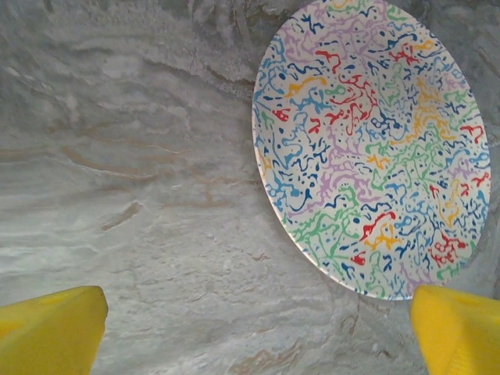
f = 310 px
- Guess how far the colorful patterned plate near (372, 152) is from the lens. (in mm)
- about 253 millimeters
